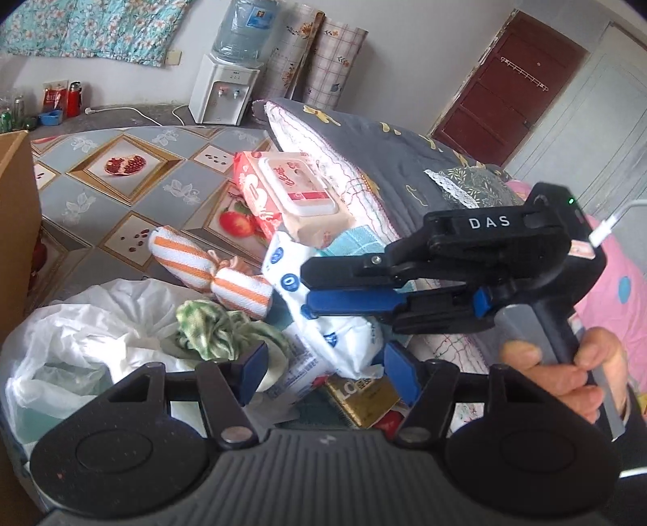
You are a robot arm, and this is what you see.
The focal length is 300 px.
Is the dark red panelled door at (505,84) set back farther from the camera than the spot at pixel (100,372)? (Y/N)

Y

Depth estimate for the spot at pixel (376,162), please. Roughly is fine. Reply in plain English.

21 in from the camera.

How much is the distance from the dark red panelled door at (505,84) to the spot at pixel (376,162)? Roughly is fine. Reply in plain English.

It comes to 98 in.

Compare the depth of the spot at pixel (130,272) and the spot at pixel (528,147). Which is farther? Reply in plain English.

The more distant is the spot at pixel (528,147).

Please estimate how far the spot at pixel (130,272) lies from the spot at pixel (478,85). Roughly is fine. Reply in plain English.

approx 116 in

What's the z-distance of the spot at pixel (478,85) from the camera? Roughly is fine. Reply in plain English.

Around 82 in.

